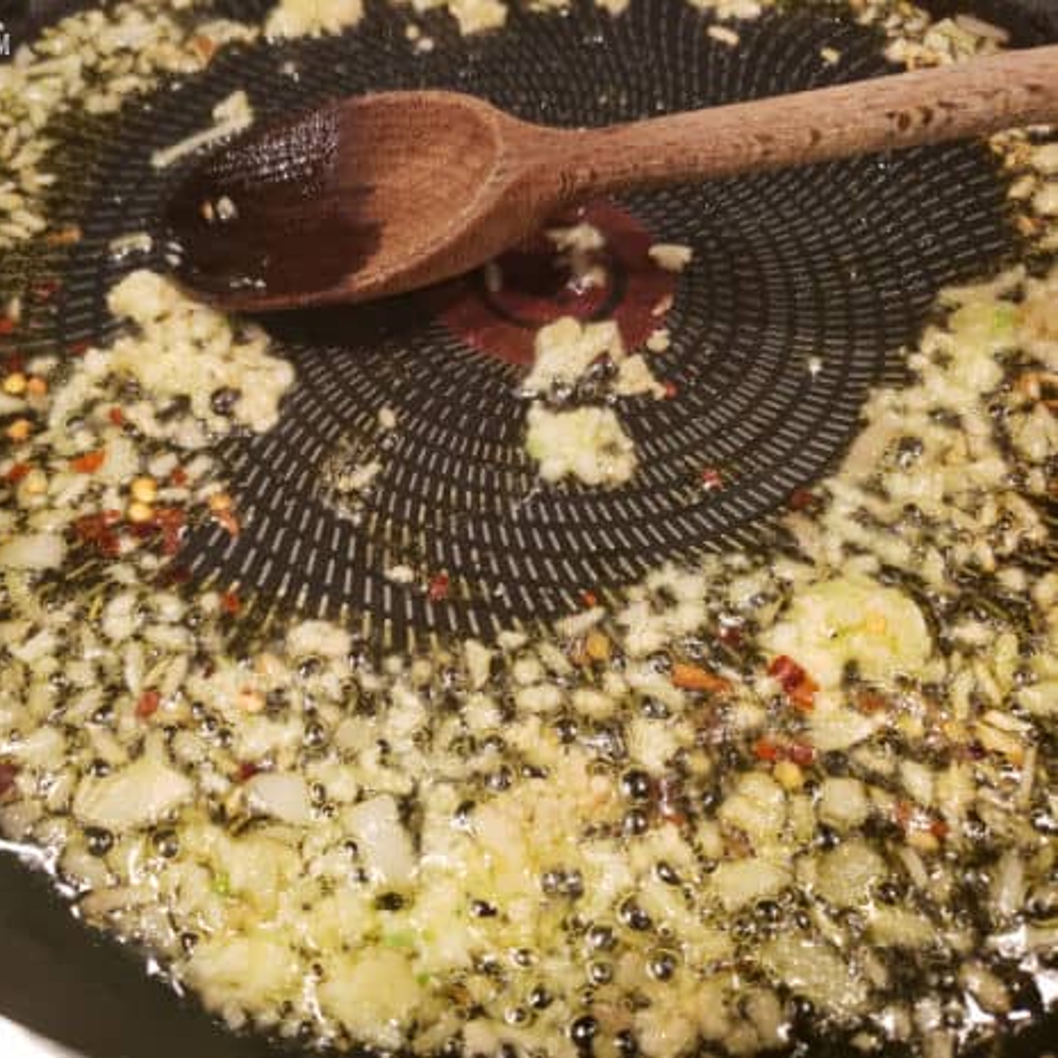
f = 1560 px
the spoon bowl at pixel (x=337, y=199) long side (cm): 7
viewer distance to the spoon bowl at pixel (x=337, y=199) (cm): 33
